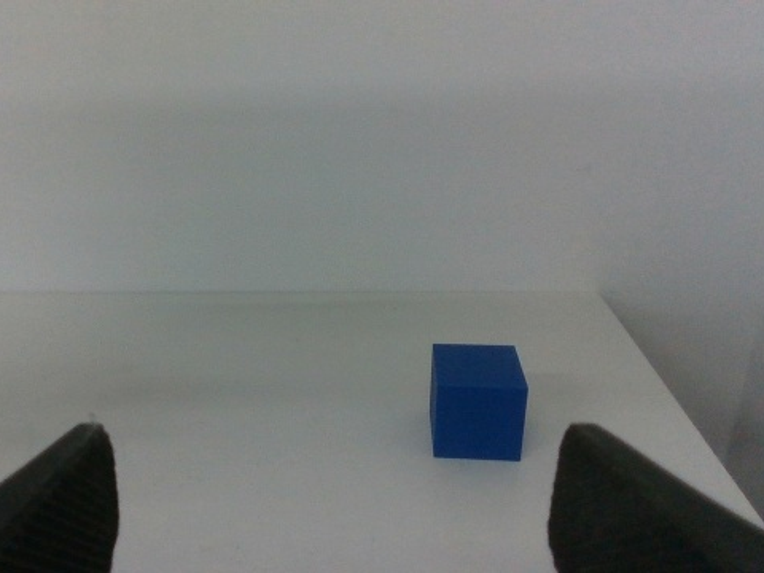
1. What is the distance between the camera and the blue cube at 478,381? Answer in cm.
41.3 cm
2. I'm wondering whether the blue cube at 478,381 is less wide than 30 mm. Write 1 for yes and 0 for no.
0
